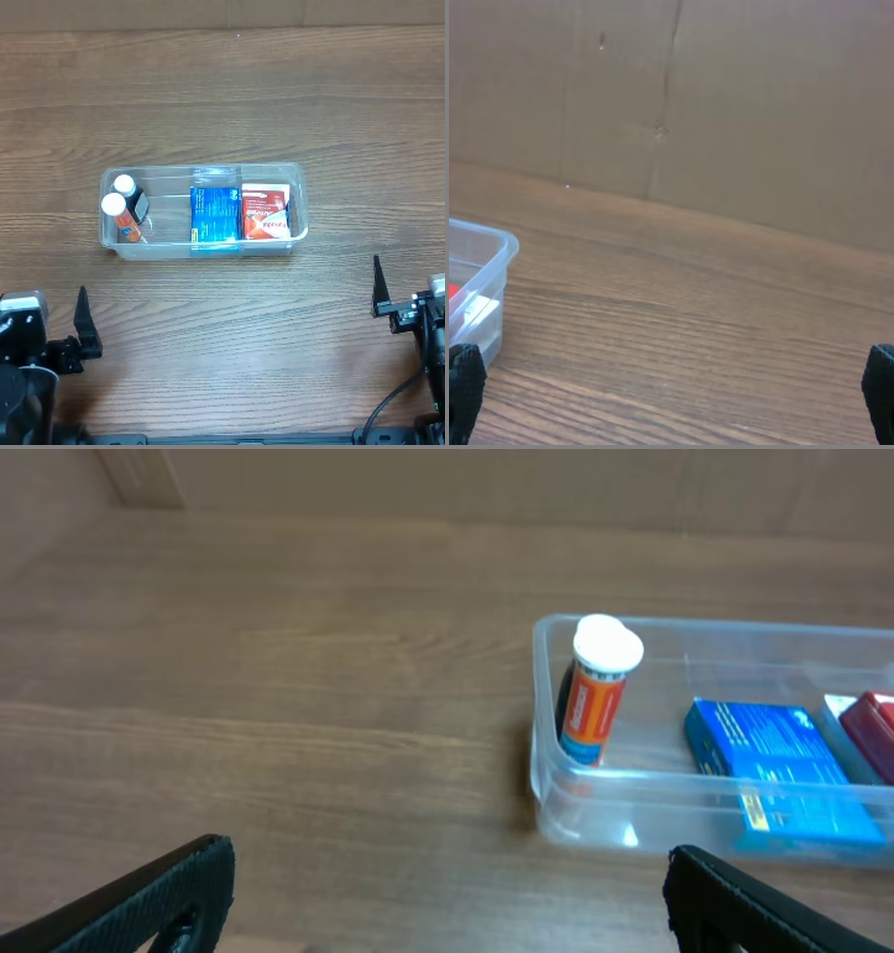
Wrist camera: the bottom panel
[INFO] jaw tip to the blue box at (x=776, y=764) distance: 11.8 inches
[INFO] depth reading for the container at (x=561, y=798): 9.8 inches
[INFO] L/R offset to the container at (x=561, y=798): 2.4 inches to the right
